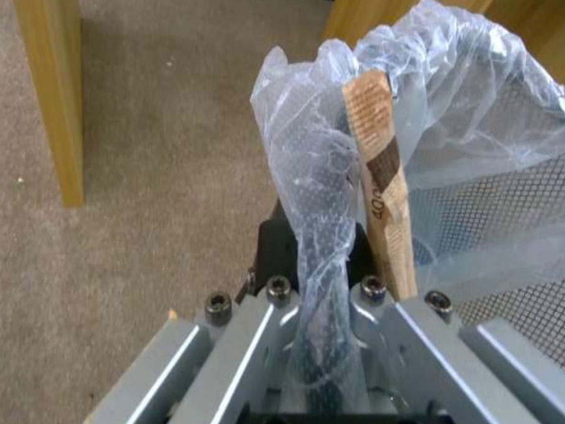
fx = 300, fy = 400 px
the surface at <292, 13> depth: 1022 mm
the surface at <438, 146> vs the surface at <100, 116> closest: The surface at <438, 146>
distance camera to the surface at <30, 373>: 346 mm
